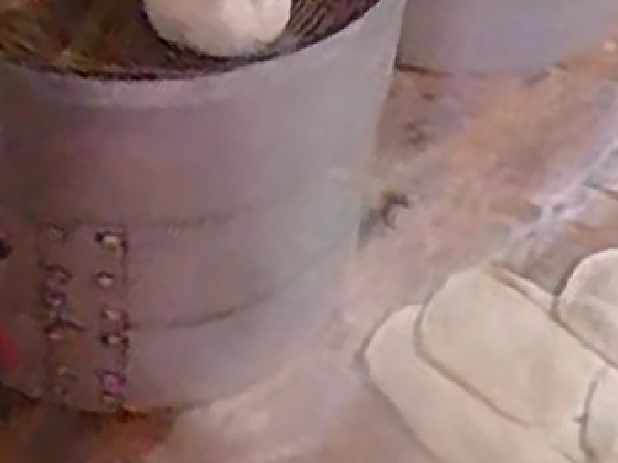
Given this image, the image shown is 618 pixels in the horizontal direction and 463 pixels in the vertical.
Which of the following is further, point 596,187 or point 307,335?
point 596,187

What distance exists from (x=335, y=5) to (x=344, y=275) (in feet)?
0.687

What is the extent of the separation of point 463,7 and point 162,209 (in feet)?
1.514

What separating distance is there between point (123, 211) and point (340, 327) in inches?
8.79

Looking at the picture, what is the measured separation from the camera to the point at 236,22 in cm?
58.0

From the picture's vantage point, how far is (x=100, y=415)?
0.696 meters

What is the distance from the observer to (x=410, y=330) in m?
0.774

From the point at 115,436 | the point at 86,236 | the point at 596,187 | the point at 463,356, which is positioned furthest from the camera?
the point at 596,187

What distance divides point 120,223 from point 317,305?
0.717ft

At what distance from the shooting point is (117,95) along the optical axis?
55.2cm

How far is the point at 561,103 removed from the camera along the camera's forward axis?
3.082 feet

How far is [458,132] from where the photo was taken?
0.895 m

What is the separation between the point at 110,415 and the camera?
0.698 meters

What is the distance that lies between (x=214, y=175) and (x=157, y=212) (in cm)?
3.3

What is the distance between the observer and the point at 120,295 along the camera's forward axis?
2.065 feet

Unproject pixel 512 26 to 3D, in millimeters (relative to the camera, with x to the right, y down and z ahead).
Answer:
(156, -158, 968)

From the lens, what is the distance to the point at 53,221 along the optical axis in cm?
60.4

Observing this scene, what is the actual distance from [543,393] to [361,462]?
11.8cm

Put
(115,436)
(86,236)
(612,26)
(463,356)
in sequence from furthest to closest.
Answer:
(612,26) > (463,356) > (115,436) > (86,236)

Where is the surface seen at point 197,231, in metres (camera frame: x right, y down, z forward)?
(-0.054, 0.000, 0.608)

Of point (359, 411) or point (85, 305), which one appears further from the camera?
point (359, 411)

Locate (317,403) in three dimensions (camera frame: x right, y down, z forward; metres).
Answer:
(0.004, 0.100, 0.736)
